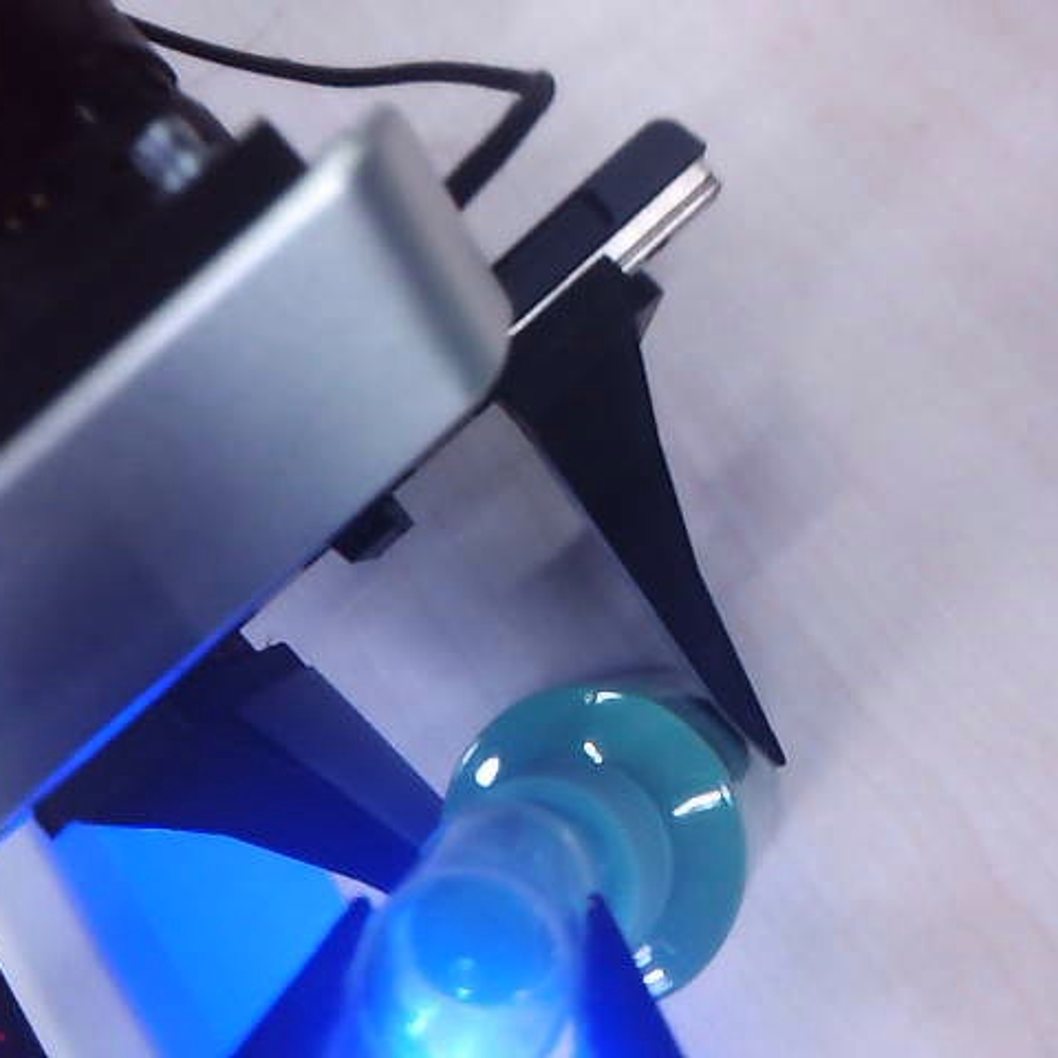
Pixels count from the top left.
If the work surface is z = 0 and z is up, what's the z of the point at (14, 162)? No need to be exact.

approximately 11 cm

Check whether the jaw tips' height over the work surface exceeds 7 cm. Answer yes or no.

yes

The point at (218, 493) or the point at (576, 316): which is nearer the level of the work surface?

the point at (576, 316)

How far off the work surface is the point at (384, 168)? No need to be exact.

approximately 16 cm

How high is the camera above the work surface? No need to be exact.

approximately 22 cm

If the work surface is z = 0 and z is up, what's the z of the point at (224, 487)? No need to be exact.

approximately 16 cm

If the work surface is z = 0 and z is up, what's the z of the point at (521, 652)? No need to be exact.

approximately 0 cm

